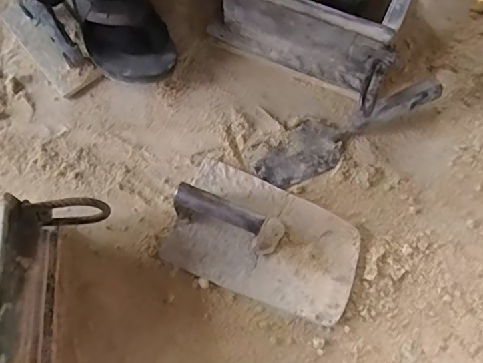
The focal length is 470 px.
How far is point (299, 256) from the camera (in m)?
0.514
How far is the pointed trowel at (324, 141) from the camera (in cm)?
61.7
